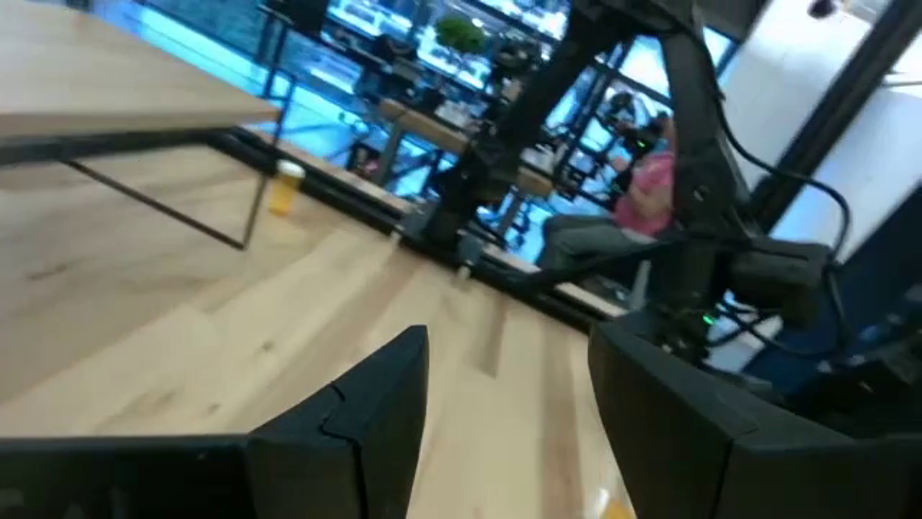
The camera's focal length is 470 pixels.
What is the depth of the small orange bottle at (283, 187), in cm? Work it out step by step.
Actual size ~ 6.7 cm
Edge pixels: (273, 213), (293, 163)
Size in the image = sqrt((293 - 273)**2 + (213 - 163)**2) = 54 px
Distance from the camera = focal length * actual size / size in the image = 470 * 6.7 / 54 = 58.3 cm
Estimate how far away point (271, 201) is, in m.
0.571
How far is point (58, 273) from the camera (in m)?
0.333
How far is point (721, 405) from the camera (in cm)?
6.6
